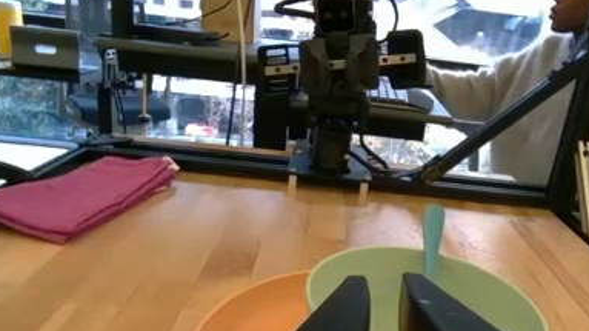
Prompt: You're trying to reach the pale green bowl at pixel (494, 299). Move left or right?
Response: Right.

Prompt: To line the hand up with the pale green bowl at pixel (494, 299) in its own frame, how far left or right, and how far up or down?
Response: 96 millimetres right, 120 millimetres down.

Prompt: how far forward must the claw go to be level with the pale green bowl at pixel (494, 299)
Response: 209 millimetres.

